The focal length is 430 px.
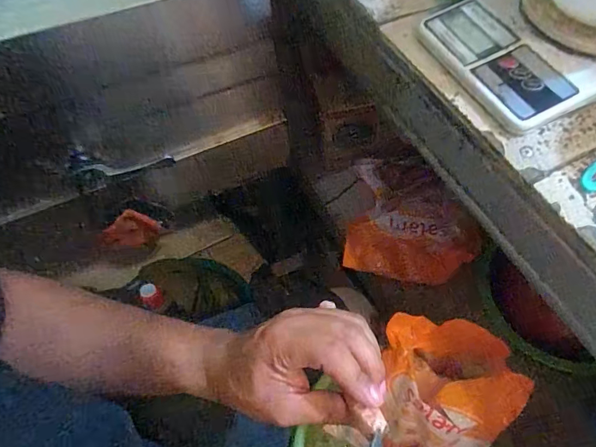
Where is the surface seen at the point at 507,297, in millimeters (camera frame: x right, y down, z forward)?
(320, 112, 613)

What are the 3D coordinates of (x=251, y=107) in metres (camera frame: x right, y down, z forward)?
(-0.062, -0.164, 0.631)

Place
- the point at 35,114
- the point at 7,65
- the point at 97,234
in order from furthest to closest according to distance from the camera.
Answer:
the point at 97,234 > the point at 35,114 > the point at 7,65

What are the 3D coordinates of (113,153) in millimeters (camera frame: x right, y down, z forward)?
(-236, -90, 601)

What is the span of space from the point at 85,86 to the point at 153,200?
190mm

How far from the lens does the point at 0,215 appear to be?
0.586 m

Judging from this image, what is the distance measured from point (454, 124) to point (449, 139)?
0.056 feet

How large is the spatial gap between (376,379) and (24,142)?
48.6 centimetres

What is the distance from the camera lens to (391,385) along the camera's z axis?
20.47 inches

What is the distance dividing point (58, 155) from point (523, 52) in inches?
20.92

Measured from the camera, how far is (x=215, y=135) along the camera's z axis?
2.113ft

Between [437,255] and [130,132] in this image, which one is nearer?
[130,132]

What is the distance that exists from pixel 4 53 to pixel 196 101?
199 millimetres

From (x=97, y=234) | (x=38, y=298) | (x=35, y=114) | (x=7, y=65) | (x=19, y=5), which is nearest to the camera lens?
(x=38, y=298)

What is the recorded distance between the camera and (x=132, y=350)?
13.58 inches

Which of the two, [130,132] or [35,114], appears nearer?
[35,114]

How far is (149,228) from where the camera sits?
68.2 cm

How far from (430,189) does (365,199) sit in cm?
13.4

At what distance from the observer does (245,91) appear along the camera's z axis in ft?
1.990

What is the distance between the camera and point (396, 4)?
418 mm

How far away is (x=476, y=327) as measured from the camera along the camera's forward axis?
51.3 cm

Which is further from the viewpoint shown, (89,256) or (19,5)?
(89,256)

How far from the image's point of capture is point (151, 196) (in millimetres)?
657
